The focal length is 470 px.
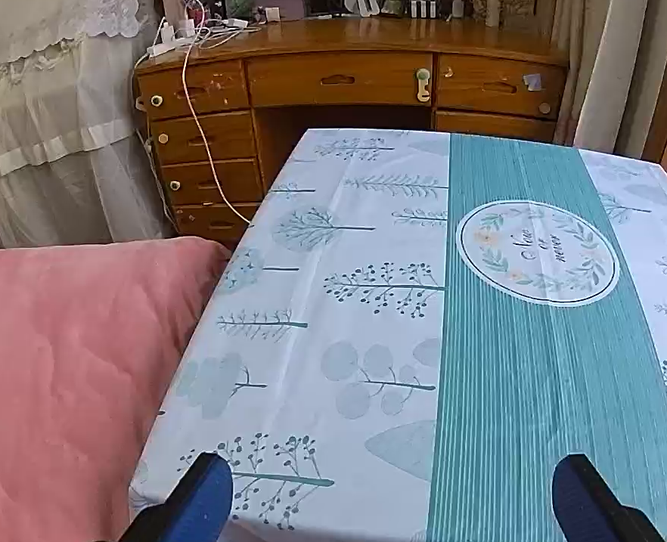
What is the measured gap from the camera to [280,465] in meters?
0.340

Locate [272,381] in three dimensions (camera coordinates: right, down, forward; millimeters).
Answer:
(-55, 97, 404)

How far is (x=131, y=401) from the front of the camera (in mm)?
565

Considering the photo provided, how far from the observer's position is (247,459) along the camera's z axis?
13.59 inches

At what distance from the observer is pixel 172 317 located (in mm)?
661

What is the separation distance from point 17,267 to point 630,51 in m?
1.412

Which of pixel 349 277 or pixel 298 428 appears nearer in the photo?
pixel 298 428

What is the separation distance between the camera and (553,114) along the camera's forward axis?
1.082m

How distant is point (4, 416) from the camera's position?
1.801ft

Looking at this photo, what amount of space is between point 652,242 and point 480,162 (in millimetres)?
283

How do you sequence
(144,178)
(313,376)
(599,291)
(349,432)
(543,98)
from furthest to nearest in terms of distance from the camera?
(144,178) > (543,98) > (599,291) > (313,376) > (349,432)

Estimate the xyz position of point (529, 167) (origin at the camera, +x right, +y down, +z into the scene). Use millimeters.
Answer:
(297, -168, 664)

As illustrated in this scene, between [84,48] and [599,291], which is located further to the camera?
[84,48]

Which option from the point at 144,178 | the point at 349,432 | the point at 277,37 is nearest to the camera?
the point at 349,432

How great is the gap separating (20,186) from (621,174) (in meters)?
1.681

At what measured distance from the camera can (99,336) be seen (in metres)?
0.642

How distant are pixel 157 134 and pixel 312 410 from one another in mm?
1175

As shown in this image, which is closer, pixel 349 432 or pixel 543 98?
pixel 349 432

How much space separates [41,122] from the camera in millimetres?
1184

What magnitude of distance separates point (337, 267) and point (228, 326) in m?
0.136

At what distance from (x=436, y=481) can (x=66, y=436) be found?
491 millimetres

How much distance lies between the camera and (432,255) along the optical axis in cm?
51.6

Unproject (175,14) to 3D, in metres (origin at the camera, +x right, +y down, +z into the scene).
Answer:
(-0.519, -0.832, 1.274)
